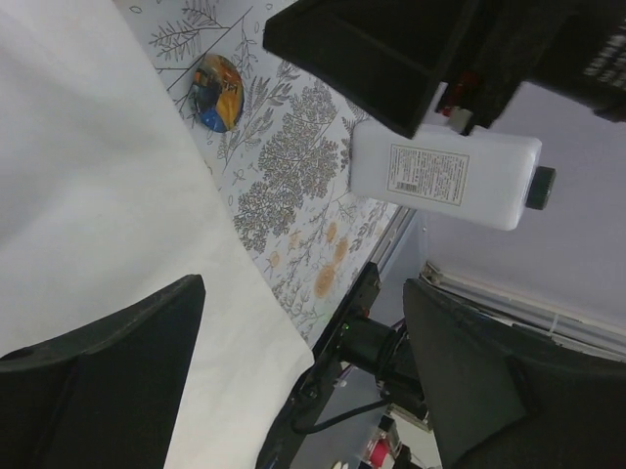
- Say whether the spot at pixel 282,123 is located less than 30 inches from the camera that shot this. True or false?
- true
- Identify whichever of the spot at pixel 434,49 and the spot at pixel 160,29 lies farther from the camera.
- I'd go with the spot at pixel 160,29.
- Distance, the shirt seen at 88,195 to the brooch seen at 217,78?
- Just about 3.9 inches.
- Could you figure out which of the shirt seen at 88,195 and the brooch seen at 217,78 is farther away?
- The brooch, it's more distant.
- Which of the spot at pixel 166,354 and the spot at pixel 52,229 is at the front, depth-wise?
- Looks like the spot at pixel 166,354.
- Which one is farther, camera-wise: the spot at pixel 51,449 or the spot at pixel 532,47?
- The more distant is the spot at pixel 532,47.
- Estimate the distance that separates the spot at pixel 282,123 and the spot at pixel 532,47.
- Approximately 7.7 inches.
